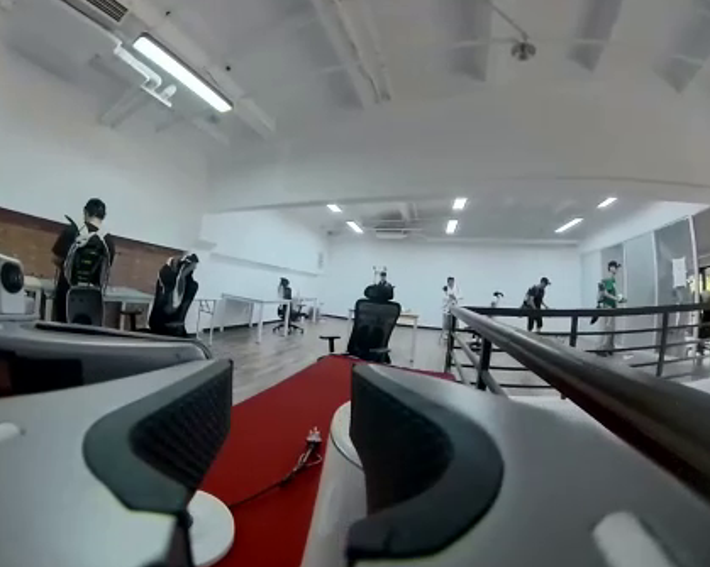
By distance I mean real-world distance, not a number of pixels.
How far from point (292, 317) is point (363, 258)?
2.025m

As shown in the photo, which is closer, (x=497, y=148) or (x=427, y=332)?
(x=497, y=148)

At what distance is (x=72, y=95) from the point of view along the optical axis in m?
1.122

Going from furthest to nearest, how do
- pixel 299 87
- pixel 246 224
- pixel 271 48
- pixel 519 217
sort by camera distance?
pixel 519 217 > pixel 246 224 > pixel 299 87 > pixel 271 48

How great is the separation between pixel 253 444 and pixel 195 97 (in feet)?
10.381

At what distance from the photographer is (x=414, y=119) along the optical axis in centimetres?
245.3

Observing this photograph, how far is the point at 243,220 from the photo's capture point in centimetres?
401.0

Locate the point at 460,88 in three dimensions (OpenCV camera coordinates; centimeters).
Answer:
(127.5, -204.2, 230.4)

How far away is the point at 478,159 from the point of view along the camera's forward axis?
231.9 cm

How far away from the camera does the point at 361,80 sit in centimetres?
216.4

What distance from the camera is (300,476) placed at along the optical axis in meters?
0.414

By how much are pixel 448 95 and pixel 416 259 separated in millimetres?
3716

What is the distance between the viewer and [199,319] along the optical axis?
129.83 inches

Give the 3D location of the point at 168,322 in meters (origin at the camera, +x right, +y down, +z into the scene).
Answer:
(-1.594, 0.402, 1.839)

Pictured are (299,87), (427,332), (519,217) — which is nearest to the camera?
(299,87)

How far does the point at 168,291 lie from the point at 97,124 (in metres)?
2.201

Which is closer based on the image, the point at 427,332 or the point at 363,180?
the point at 363,180

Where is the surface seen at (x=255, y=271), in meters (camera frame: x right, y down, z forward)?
(-1.935, -0.201, 4.680)

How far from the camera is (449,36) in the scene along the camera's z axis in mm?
1743

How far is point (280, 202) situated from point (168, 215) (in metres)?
1.627

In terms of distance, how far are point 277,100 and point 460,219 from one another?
4.378 metres

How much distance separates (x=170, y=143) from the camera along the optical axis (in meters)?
2.501

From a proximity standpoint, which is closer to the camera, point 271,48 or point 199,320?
point 271,48
